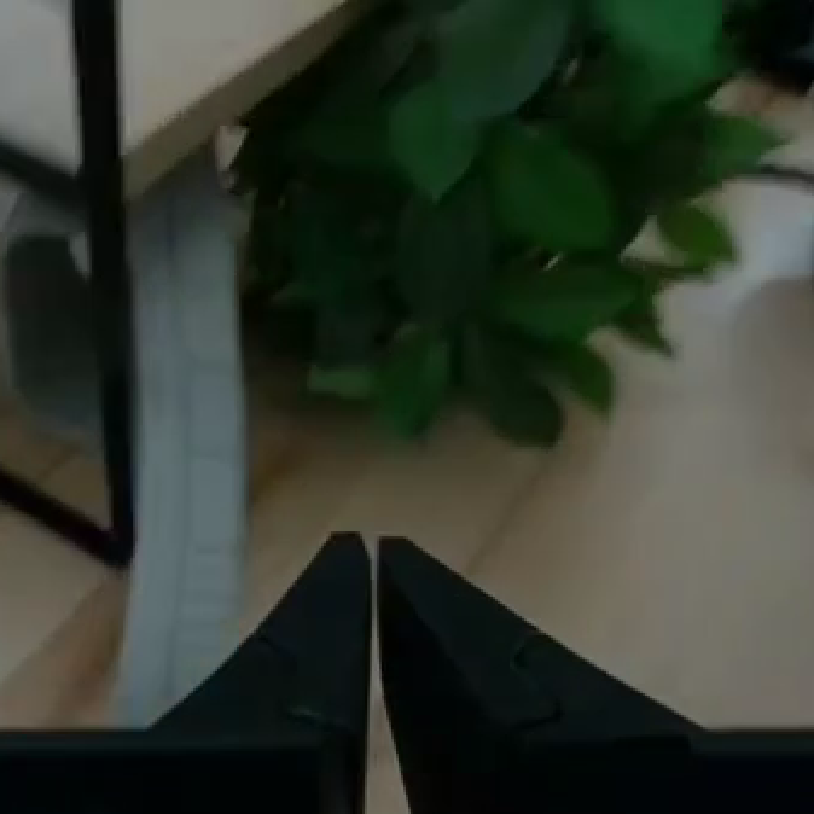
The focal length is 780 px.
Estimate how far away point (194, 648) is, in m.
0.18
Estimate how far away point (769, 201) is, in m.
0.49
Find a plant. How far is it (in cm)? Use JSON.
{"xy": [460, 167], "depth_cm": 20.5}
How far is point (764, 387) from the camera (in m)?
0.38
